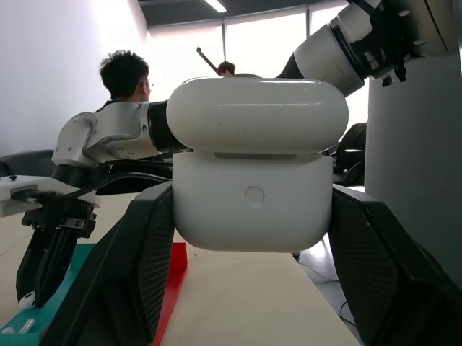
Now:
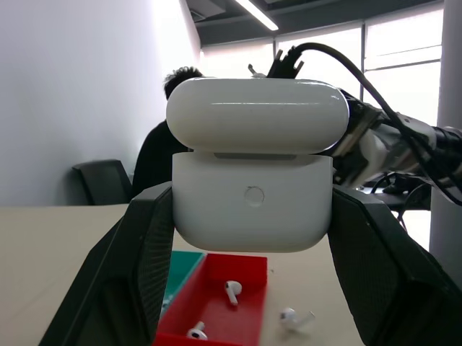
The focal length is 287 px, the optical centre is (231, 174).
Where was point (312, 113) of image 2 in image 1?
moved
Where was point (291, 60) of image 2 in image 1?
moved
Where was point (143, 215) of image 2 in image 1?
on the gripper
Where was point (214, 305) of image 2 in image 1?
hidden
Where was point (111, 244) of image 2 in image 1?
on the gripper
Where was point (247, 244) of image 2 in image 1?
on the gripper
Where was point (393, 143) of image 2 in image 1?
hidden
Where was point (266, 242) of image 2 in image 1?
on the gripper
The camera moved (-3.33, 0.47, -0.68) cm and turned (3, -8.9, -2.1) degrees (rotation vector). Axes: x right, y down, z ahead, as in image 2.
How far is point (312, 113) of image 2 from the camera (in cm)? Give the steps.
Same point in image 1: it moved, so can't triangulate
Estimated depth ≈ 7.7 cm
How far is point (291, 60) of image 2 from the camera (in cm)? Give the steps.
Same point in image 1: it moved, so can't triangulate
Estimated depth ≈ 22.6 cm
